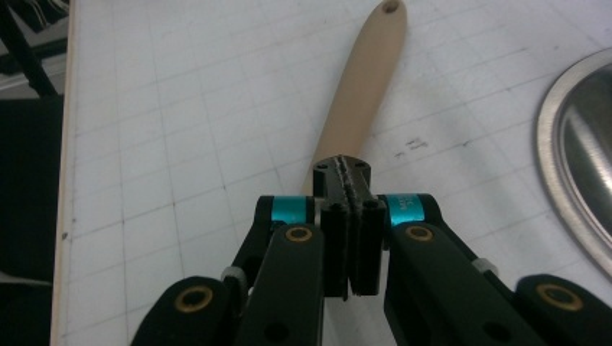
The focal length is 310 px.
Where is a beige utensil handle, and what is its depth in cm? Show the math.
Position in the image: (378, 42)
Edge pixels: (337, 91), (378, 107)
Apparent size = √((378 - 337)² + (107 - 91)²) = 44 px
True size ≈ 2.2 cm
Distance from the camera = focal length · true size / apparent size = 310 · 2.2 / 44 = 15.5 cm
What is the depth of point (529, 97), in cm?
14.7
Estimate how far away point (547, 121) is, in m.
0.137
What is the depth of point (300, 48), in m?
0.179
